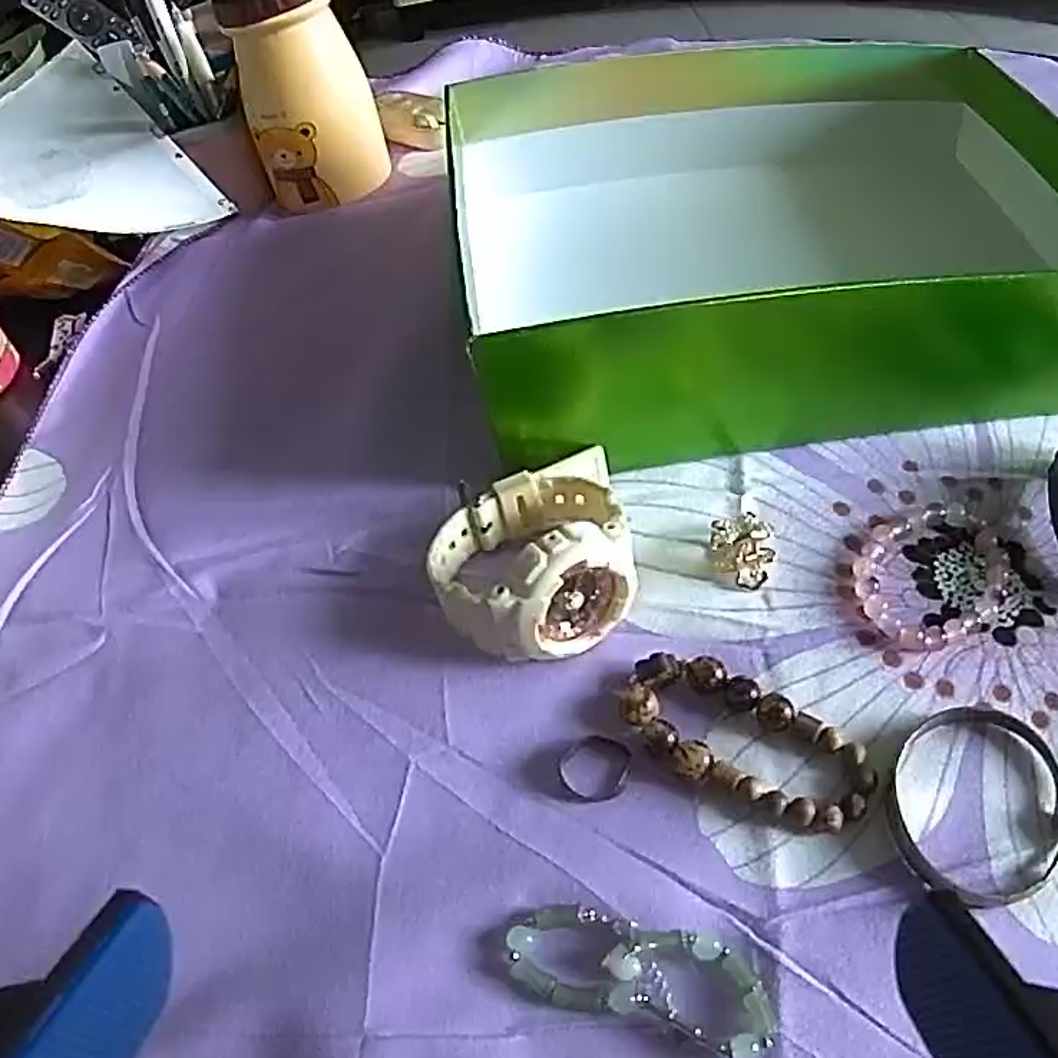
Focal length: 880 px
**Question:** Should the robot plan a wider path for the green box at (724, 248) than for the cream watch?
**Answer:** Yes

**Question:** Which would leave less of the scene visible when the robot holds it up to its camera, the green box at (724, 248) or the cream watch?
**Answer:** The green box

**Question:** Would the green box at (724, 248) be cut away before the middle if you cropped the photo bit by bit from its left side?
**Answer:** No

